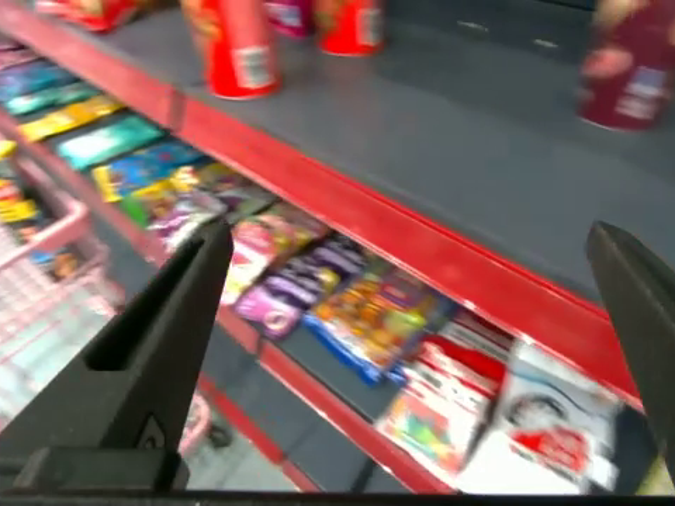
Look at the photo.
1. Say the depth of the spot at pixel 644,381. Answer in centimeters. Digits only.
9.5
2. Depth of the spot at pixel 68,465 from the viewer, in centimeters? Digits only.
6.5
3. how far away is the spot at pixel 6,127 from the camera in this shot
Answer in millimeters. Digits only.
1359
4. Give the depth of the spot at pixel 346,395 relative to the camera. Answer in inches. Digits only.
26.0
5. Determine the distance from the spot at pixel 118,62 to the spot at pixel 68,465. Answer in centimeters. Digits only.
54.3
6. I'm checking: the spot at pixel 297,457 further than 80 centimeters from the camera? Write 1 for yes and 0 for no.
1
